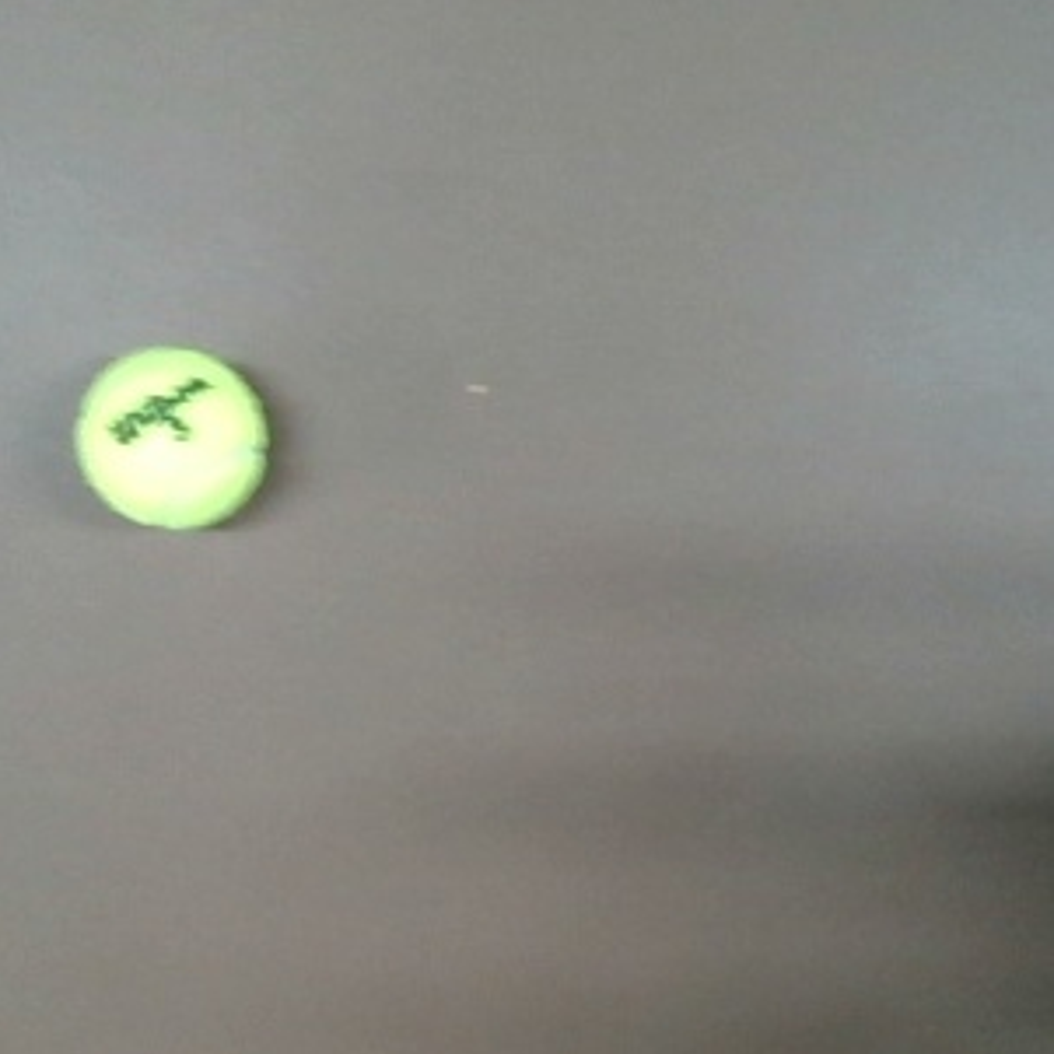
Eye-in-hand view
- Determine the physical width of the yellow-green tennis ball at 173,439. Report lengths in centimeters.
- ~7.0 centimeters
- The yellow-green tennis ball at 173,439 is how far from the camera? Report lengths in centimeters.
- ~49.1 centimeters
